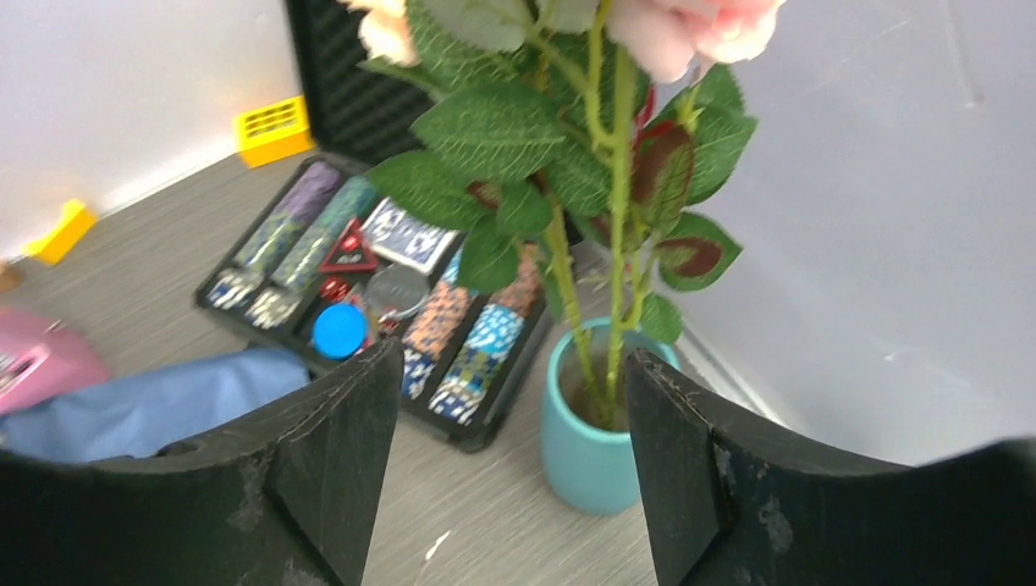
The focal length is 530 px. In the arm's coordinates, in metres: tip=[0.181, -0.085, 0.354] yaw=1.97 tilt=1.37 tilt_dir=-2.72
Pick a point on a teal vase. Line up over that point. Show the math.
Teal vase: pixel (588, 452)
Going straight down, the gripper lands at: (560, 499)
Offset right in the picture ~ 0.023 m
Offset up in the picture ~ 0.003 m
Picture right, in the arm's axes = (cos(yaw), sin(yaw)) = (cos(1.97), sin(1.97)) = (-0.389, 0.921)
Picture up, in the arm's axes = (-sin(yaw), cos(yaw)) = (-0.921, -0.389)
Move = offset right * picture right + offset up * picture up = 0.023 * (-0.389, 0.921) + 0.003 * (-0.921, -0.389) = (-0.012, 0.020) m
Goal = tip + move = (0.181, -0.085) + (-0.012, 0.020) = (0.169, -0.065) m
Length of the move = sqrt((-0.012)**2 + 0.020**2) = 0.023 m
Lined up before moving (within 0.02 m)? 0.023 >= 0.02, so no
